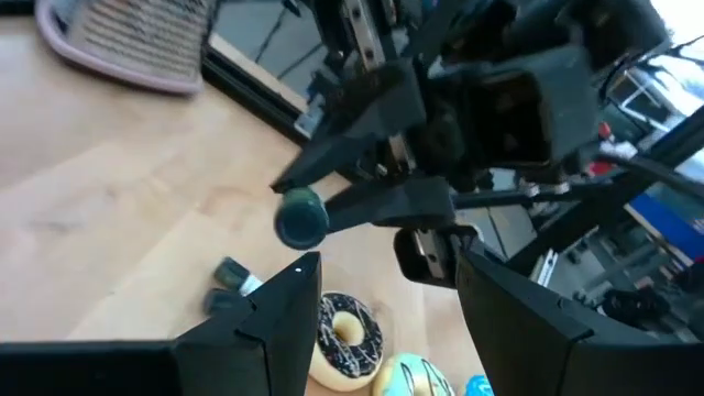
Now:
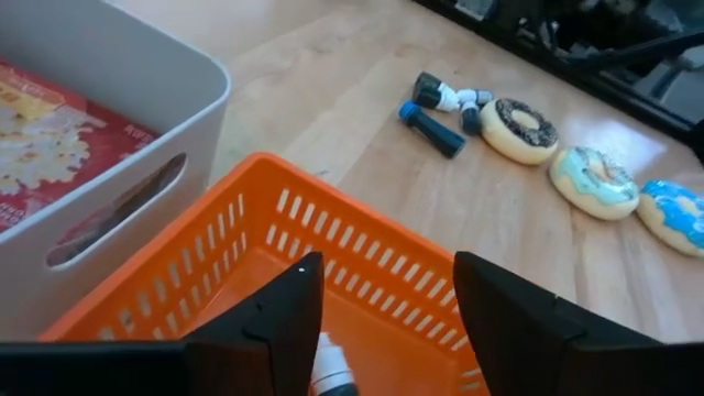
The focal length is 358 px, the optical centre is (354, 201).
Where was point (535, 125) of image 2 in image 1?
[357, 337]
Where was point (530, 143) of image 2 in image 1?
[350, 376]
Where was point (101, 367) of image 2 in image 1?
on the gripper
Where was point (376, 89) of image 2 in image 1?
[147, 299]
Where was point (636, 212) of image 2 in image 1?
out of view
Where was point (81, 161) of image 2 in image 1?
out of view
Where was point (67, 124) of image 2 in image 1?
out of view
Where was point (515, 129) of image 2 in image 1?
[333, 356]
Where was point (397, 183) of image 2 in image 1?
out of view
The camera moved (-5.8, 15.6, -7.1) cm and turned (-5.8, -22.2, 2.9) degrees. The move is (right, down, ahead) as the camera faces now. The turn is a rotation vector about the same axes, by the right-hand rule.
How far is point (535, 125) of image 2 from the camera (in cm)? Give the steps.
Same point in image 1: (357, 337)
Lens distortion: small
Without the rotation = (357, 337) rotated by (5.8, 22.2, -2.9) degrees = (508, 302)
Shift in y = 302 - 125 = 177 px
Pixels from centre = 302 - 201 = 101 px
Depth = (focal length * move down - pixels from centre * move ahead) / shift = (358 * 15.6 - 101 * (-7.1)) / 177 = (5584.8 - (-717.1)) / 177 = 6301.9 / 177 = 35.6 cm
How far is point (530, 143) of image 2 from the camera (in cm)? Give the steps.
Same point in image 1: (350, 376)
Lens distortion: small
Without the rotation = (350, 376) rotated by (5.8, 22.2, -2.9) degrees = (501, 341)
Shift in y = 341 - 143 = 198 px
Pixels from centre = 341 - 201 = 140 px
Depth = (focal length * move down - pixels from centre * move ahead) / shift = (358 * 15.6 - 140 * (-7.1)) / 198 = (5584.8 - (-994)) / 198 = 6578.8 / 198 = 33.2 cm
